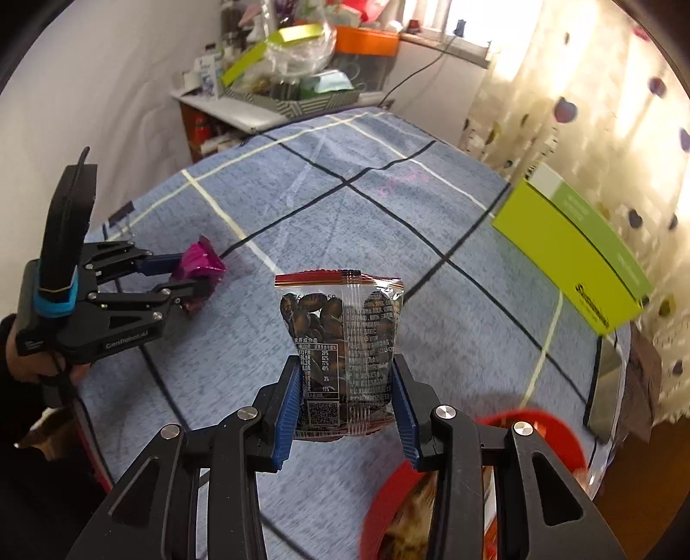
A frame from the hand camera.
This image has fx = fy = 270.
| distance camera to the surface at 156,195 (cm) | 30 |
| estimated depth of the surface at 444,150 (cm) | 43 |
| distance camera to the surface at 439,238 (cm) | 31 |
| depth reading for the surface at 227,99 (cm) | 53 |
